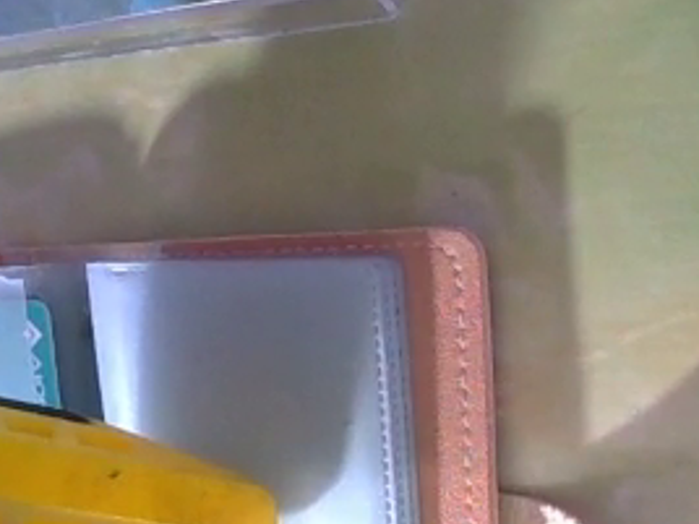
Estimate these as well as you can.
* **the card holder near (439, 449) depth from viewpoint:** 15.4 cm.
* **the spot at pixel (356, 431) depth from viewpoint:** 15.7 cm.
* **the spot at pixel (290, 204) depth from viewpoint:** 17.1 cm.
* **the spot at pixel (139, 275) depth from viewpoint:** 17.3 cm.
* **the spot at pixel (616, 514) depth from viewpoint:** 15.1 cm.
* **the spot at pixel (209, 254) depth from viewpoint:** 17.5 cm.
